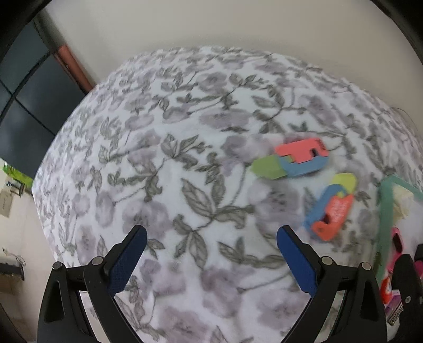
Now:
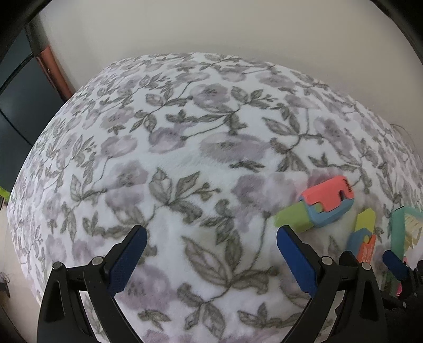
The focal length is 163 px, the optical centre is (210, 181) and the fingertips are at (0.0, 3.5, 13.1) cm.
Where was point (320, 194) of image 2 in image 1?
[291, 149]
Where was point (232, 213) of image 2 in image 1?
[219, 161]
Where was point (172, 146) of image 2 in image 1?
[179, 119]
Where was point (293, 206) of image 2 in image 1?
[266, 157]
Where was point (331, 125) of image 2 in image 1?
[316, 101]
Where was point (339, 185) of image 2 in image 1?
[312, 144]
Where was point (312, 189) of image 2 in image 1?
[284, 145]
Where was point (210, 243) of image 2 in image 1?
[201, 183]
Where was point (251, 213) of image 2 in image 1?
[234, 162]
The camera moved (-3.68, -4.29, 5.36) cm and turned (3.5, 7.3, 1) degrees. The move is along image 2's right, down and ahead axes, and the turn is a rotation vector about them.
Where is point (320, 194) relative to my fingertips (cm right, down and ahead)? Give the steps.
Same point in image 1: (291, 149)
Lens distortion: too large to triangulate
Estimated depth ≈ 13.7 cm
Right of the camera ≈ 11.0 cm
Down from the camera ≈ 1.4 cm
Offset = (right, down, depth) − fingertips = (11.0, 1.4, 13.7) − (0.0, 3.5, 13.1) = (11.0, -2.1, 0.6) cm
Between the fingers? no
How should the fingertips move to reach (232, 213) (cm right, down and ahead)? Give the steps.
Same point in image 1: (219, 161)
Lens distortion: small
With the camera's turn undone = (219, 161) rotated by (-3.5, -7.3, -1) degrees = (198, 171)
Disparity in y = 171 − 213 = -42 px
Pixels from centre = 171 − 181 = -10 px
Depth = (focal length × move down − pixels from centre × move ahead) / disparity = (163 × (-4.29) − (-10) × 5.36) / (-42) = (-699.27 − (-53.6)) / (-42) = -645.67 / (-42) = 15.4 cm
Right of the camera = (x − centre x) × depth / focal length = (232 − 210) × 15.4 / 163 = 2.1 cm
Down from the camera = (y − centre y) × depth / focal length = (213 − 181) × 15.4 / 163 = 3.0 cm
Offset = (right, down, depth) − fingertips = (2.1, 3.0, 15.4) − (0.0, 3.5, 13.1) = (2.1, -0.5, 2.3) cm
Between the fingers? no
